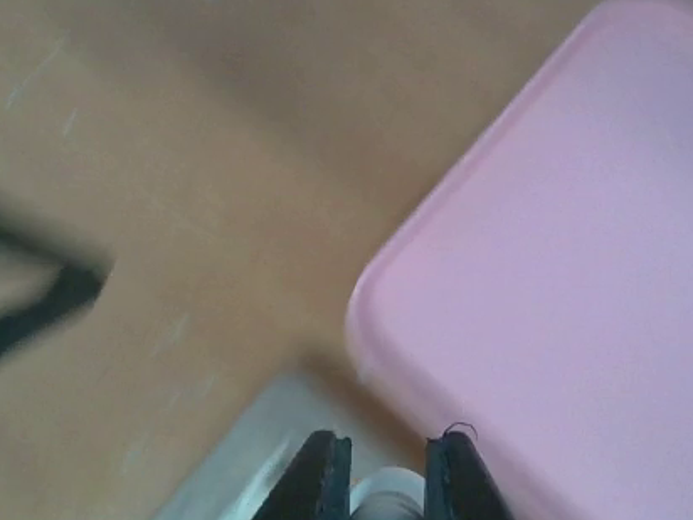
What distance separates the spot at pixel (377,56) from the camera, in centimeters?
Roughly 32.5 centimeters
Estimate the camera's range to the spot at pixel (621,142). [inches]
Roughly 11.4 inches
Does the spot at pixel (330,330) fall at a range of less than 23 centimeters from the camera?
No
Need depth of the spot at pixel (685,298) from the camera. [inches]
Roughly 10.7 inches
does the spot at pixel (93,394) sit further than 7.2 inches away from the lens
Yes
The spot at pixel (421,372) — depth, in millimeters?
Roughly 289 millimeters
